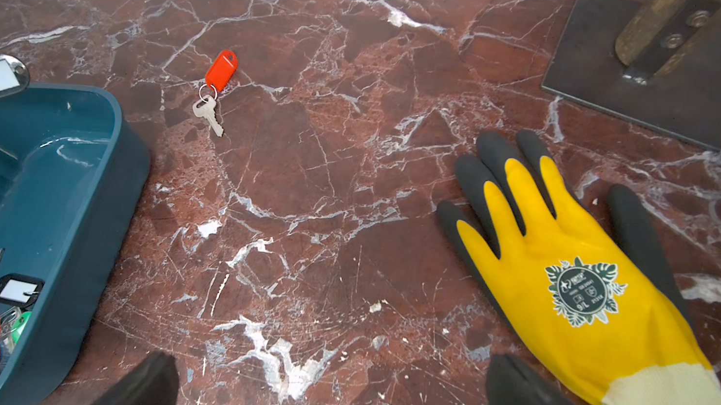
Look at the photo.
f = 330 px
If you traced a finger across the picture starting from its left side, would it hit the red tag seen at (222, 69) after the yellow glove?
no
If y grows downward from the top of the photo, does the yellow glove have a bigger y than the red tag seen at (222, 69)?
yes
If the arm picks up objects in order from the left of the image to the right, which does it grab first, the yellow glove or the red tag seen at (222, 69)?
the red tag
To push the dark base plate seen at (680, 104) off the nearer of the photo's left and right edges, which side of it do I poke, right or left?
left
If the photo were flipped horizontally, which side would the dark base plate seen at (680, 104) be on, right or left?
left
